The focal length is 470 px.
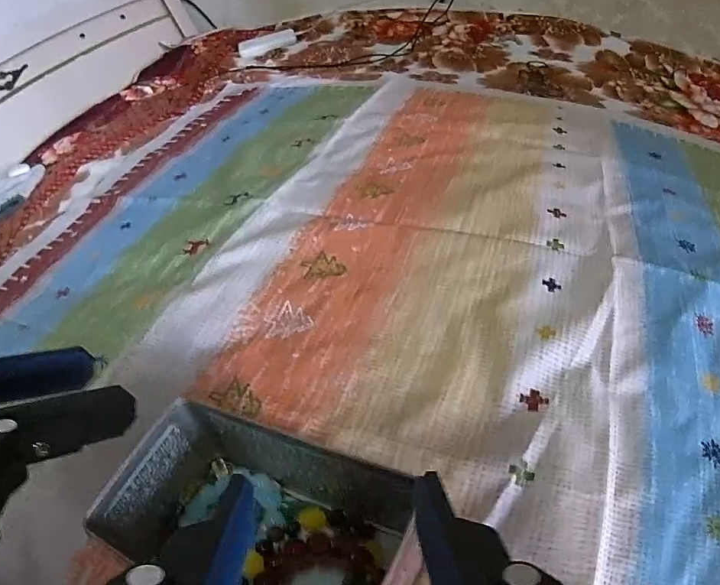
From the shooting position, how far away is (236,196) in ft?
1.705

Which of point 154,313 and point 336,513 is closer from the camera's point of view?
point 336,513

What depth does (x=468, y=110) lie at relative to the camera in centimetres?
65.6

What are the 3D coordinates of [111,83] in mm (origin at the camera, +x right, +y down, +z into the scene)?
(-615, -565, 1003)

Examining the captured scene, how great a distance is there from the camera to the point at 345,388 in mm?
307

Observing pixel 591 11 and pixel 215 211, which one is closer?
pixel 215 211

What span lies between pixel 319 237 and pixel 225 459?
0.243 metres

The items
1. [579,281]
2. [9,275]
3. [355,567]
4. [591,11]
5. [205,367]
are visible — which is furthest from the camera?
[591,11]

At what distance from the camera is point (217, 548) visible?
0.081 metres

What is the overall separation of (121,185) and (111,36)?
73.2 centimetres

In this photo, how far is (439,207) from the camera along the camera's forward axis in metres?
0.460

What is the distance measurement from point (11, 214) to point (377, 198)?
591 millimetres

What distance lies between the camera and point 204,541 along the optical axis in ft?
0.272

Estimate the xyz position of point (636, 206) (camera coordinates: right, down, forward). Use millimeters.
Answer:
(298, -105, 445)

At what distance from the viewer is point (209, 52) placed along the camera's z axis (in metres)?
1.039

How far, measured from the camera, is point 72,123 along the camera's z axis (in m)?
0.863

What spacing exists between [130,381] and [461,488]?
24.9 cm
